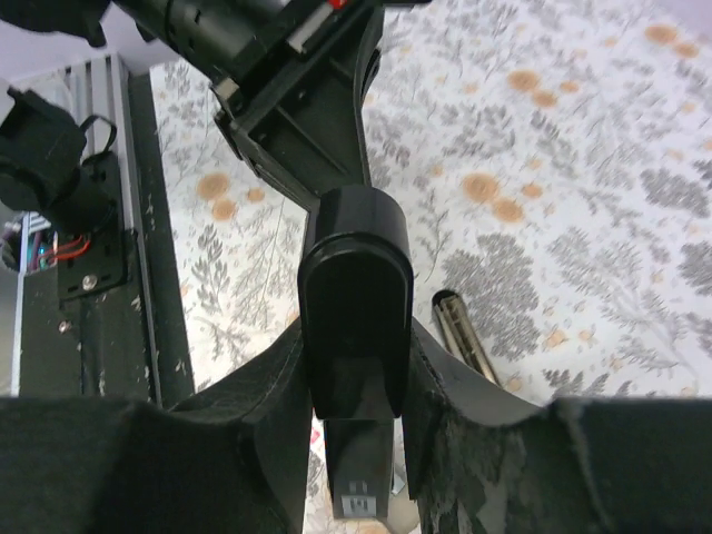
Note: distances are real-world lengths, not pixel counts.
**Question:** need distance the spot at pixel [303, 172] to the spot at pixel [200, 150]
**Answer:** 37.3 centimeters

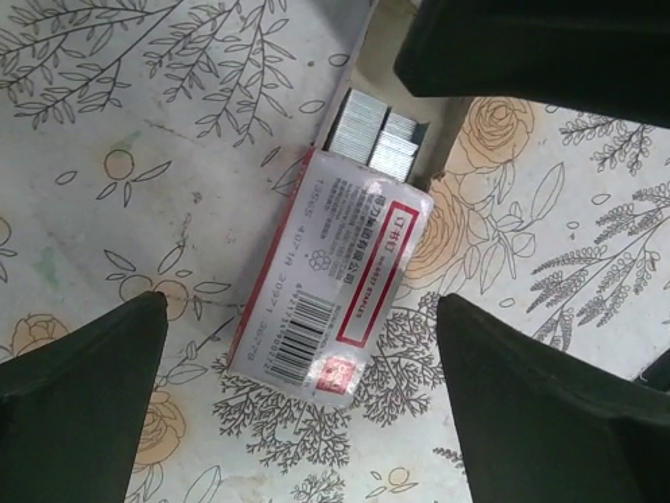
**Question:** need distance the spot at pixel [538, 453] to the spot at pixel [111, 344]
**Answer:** 8.4 centimeters

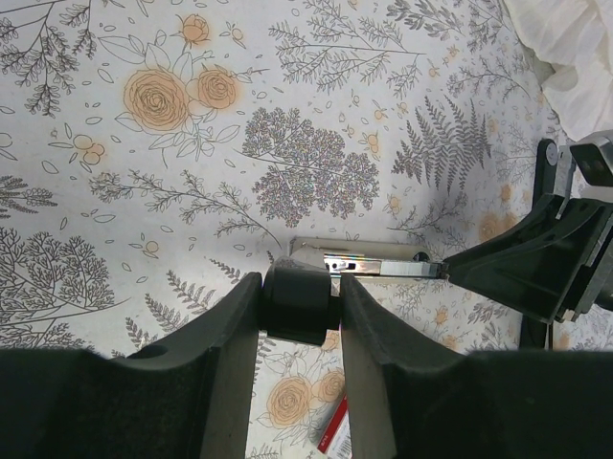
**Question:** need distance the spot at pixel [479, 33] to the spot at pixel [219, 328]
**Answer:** 44.8 centimeters

